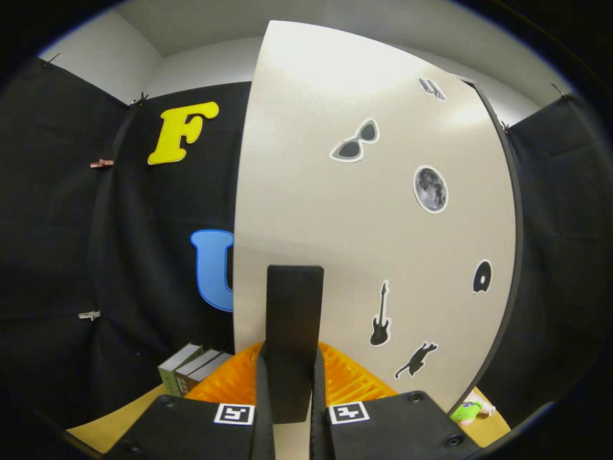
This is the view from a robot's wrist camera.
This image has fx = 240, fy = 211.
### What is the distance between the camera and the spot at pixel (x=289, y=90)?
About 16 centimetres from the camera.

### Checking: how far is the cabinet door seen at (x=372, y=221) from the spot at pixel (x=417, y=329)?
Roughly 12 centimetres in a straight line.

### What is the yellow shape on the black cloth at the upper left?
It is a letter F.

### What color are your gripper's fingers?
My gripper's fingers are orange.

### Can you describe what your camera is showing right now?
My orange-fingered gripper is in front of a large cream panel decorated with black-and-white stickers, with black cloth and colorful letters behind it.

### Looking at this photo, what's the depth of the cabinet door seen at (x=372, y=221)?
The cabinet door seen at (x=372, y=221) sits about 16 centimetres away.

